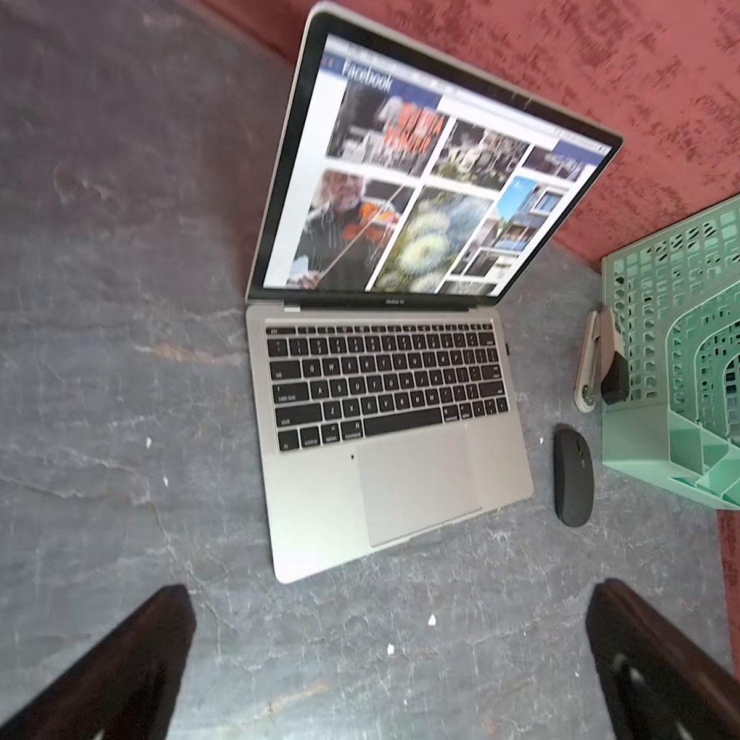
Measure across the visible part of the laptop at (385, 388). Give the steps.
Actual size ≈ 36.1 cm
Endpoints: (341, 563), (468, 66)
Size in pixels = √((468 - 341)² + (563 - 66)²) = 513 px
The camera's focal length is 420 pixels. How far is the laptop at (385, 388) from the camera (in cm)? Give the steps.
Distance = focal length · actual size / size in pixels = 420 · 36.1 / 513 = 29.6 cm
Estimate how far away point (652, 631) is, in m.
0.08
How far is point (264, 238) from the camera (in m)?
0.31
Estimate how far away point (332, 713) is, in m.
0.33
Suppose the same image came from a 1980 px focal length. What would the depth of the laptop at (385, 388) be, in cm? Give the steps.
Distance = focal length · actual size / size in pixels = 1980 · 36.1 / 513 = 139.3 cm
